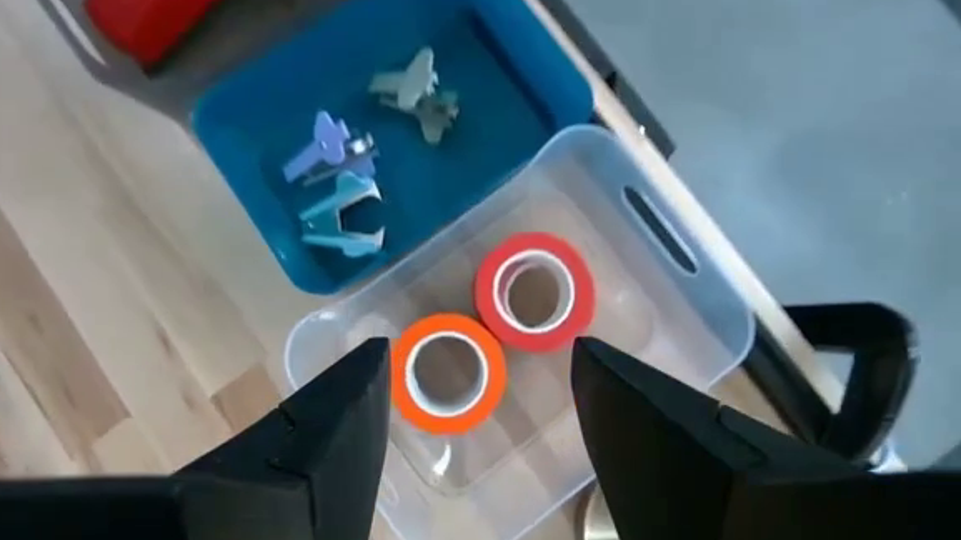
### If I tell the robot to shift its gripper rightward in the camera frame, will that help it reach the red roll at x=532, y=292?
yes

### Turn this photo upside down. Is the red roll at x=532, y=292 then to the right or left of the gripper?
left

